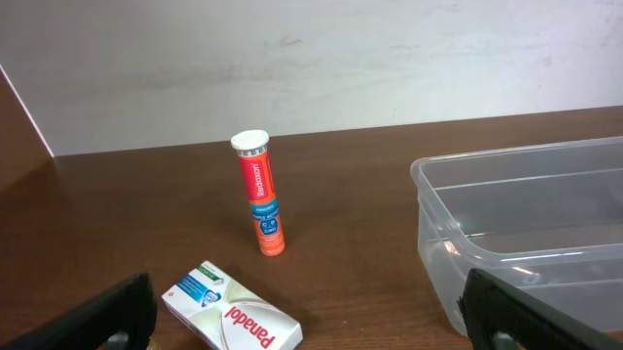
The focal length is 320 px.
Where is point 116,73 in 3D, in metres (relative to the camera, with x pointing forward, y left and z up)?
(0.571, 0.353, 0.184)

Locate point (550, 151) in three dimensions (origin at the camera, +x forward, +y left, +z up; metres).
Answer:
(0.288, -0.219, 0.022)

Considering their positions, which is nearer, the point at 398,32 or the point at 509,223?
the point at 509,223

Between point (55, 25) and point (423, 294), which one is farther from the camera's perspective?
point (55, 25)

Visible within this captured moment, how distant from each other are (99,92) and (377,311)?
24.25 inches

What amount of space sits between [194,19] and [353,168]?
14.31 inches

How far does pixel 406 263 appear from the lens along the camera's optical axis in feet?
1.037

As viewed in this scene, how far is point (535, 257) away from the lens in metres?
0.184

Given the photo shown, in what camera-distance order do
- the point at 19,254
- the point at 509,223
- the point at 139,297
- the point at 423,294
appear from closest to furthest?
the point at 139,297
the point at 423,294
the point at 509,223
the point at 19,254

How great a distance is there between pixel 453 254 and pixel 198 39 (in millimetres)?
526

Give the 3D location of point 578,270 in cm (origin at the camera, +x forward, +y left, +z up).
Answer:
(19.1, -16.3, -5.8)

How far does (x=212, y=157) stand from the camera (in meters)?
0.569

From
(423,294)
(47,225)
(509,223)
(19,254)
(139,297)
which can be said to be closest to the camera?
(139,297)

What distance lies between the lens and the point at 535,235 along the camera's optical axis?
12.96 inches

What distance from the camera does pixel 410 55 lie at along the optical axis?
0.552m

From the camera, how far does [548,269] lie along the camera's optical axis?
0.190 m

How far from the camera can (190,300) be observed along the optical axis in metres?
0.270

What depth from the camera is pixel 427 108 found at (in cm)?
59.8

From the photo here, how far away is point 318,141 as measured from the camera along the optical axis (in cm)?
58.7

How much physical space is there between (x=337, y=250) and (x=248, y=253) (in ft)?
0.322

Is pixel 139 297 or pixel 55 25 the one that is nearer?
pixel 139 297

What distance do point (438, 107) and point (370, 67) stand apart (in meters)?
0.153

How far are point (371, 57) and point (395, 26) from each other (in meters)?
0.061
